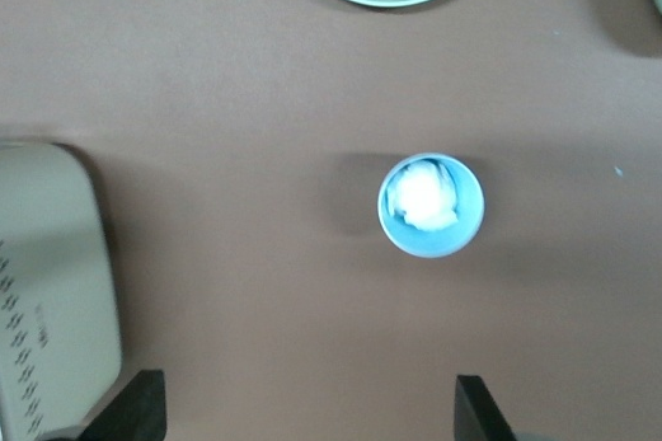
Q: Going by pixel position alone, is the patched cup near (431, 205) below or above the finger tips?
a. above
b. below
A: a
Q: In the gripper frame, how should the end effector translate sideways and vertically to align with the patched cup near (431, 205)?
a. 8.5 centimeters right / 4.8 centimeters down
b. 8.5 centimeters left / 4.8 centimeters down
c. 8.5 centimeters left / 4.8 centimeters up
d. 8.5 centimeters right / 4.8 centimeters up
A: d
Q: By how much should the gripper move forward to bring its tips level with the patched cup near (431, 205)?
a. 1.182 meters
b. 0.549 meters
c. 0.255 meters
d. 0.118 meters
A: c
